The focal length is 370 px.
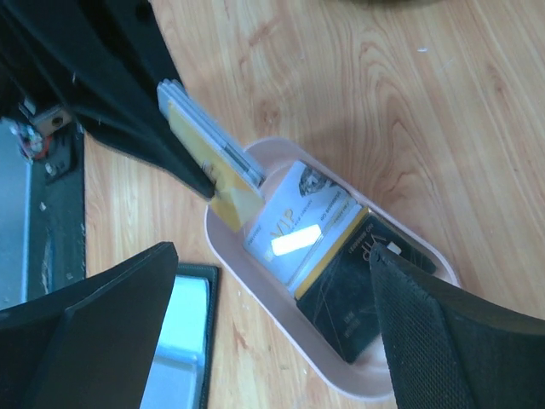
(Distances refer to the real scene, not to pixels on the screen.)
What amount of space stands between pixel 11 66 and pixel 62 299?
0.127 m

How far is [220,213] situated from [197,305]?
0.495ft

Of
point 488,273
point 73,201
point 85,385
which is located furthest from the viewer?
point 73,201

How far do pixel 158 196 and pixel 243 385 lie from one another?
0.674 ft

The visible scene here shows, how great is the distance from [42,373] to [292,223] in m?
0.227

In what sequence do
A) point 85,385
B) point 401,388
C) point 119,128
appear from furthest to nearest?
point 119,128, point 401,388, point 85,385

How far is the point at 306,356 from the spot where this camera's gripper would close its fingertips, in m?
0.108

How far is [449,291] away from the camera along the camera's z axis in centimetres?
9.1

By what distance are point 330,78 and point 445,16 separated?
0.095m

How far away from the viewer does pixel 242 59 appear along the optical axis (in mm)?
365

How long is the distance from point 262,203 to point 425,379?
86mm

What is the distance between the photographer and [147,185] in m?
0.403

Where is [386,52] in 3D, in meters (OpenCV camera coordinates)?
(0.089, -0.119, 0.283)

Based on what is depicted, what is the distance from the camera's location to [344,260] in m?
0.252

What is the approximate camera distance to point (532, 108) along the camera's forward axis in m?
0.223

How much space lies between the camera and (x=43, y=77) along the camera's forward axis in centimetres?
17.8

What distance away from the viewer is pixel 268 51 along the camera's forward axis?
349mm

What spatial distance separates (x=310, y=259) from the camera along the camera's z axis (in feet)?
0.901

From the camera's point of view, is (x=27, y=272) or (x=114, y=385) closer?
(x=114, y=385)

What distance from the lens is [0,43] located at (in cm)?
14.7

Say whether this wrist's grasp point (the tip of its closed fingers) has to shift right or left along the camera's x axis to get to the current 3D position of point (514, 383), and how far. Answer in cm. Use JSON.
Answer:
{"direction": "right", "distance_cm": 3.8}

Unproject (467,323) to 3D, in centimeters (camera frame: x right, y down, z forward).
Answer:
(3.7, 2.3, 6.8)

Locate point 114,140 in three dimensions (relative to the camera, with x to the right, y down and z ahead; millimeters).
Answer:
(-83, -34, 194)

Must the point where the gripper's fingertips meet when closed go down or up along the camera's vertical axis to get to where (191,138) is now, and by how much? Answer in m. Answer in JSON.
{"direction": "up", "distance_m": 0.046}

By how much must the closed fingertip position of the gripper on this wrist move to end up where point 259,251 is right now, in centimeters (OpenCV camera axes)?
(-0.9, 2.0, 15.1)

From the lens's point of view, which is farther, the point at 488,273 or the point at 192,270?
the point at 192,270

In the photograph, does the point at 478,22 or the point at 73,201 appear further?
the point at 73,201
